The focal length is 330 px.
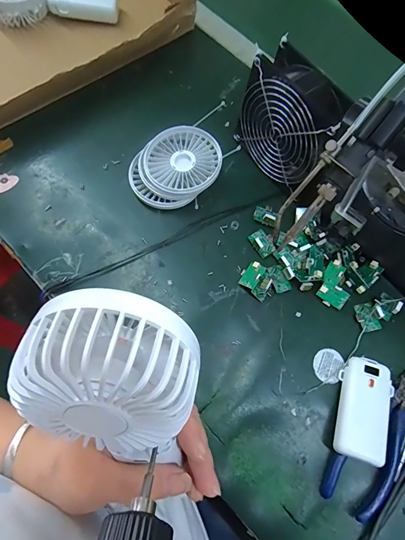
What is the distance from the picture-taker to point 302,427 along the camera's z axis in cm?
33.0

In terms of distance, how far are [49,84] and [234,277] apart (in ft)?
1.06

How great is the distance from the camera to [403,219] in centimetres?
33.2

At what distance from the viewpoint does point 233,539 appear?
1.325 ft

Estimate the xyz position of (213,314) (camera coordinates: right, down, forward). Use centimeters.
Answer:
(1.2, 4.9, 36.3)

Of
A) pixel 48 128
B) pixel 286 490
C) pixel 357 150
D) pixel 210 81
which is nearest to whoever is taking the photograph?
pixel 357 150

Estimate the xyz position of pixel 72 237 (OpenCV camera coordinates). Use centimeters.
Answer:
(-14.9, -3.7, 38.0)

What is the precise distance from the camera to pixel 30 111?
0.43 m

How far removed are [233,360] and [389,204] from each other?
0.22 meters

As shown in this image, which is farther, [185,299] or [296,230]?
[185,299]

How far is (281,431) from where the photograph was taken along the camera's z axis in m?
0.33

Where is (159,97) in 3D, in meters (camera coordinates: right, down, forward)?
(-0.059, -0.238, 0.458)

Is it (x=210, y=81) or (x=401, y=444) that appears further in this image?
(x=210, y=81)

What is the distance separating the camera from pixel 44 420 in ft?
0.49

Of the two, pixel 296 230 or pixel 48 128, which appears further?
pixel 48 128

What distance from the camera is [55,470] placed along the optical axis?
0.21 meters

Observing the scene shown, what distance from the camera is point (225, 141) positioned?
43.6cm

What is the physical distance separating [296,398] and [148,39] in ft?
1.57

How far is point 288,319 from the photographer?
1.185 feet

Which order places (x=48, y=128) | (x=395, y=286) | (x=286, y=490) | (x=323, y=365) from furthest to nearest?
(x=48, y=128) → (x=395, y=286) → (x=323, y=365) → (x=286, y=490)

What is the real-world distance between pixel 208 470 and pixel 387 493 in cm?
21.5

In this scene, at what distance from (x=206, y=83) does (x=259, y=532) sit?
0.53m

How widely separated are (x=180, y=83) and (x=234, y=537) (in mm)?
596
